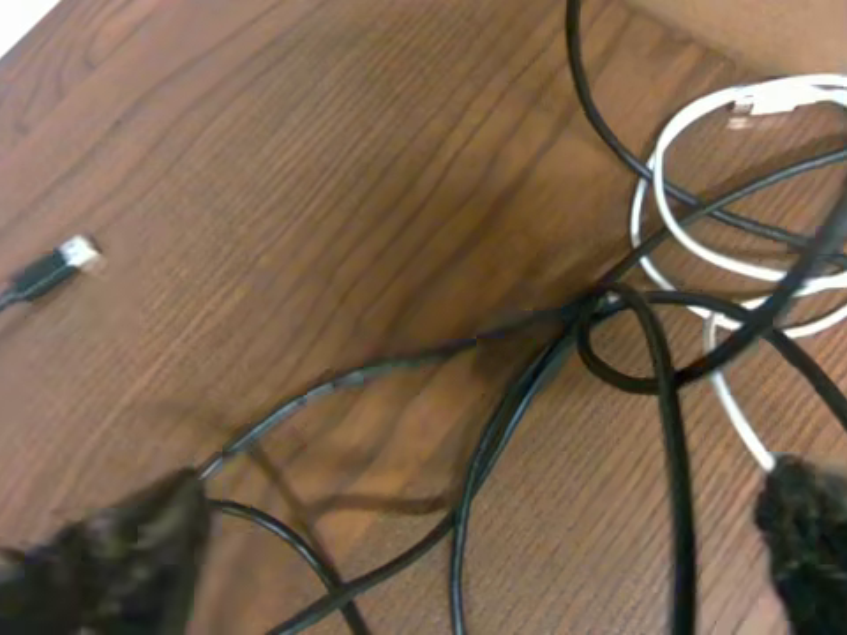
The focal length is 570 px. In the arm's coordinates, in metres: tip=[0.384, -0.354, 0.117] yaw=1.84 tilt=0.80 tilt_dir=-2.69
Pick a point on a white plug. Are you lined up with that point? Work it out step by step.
White plug: at (757, 110)
Where the gripper would land if it went straight down: (534, 527)
Gap right in the picture ≈ 0.102 m
Gap up in the picture ≈ 0.166 m
Picture right, in the arm's axes = (cos(yaw), sin(yaw)) = (cos(1.84), sin(1.84)) = (-0.266, 0.964)
Picture up, in the arm's axes = (-sin(yaw), cos(yaw)) = (-0.964, -0.266)
Move = gap right × picture right + gap up × picture up = 0.102 × (-0.266, 0.964) + 0.166 × (-0.964, -0.266) = (-0.187, 0.054) m
New position = tip + move = (0.384, -0.354) + (-0.187, 0.054) = (0.197, -0.300) m
Length of the move = √((-0.187)² + 0.054²) = 0.195 m
Lined up (within 0.02 m)? 0.195 ≥ 0.02, so no
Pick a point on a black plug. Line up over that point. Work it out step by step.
Black plug: at (62, 265)
Where the gripper would land if it went straight down: (534, 527)
Gap right in the picture ≈ -0.227 m
Gap up in the picture ≈ 0.120 m
Picture right, in the arm's axes = (cos(yaw), sin(yaw)) = (cos(1.84), sin(1.84)) = (-0.266, 0.964)
Picture up, in the arm's axes = (-sin(yaw), cos(yaw)) = (-0.964, -0.266)
Move = gap right × picture right + gap up × picture up = -0.227 × (-0.266, 0.964) + 0.120 × (-0.964, -0.266) = (-0.055, -0.251) m
New position = tip + move = (0.384, -0.354) + (-0.055, -0.251) = (0.329, -0.605) m
Length of the move = √((-0.055)² + (-0.251)²) = 0.257 m
Lined up already (within 0.02 m)? 0.257 ≥ 0.02, so no
